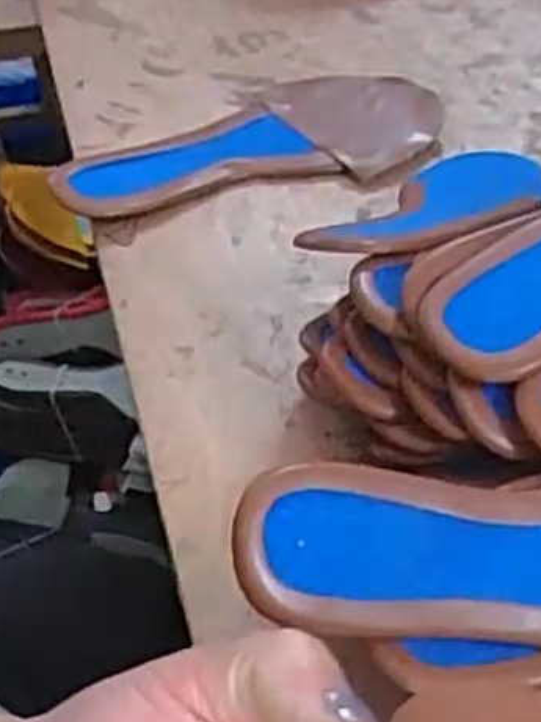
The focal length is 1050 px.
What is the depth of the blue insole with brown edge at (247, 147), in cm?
59.8
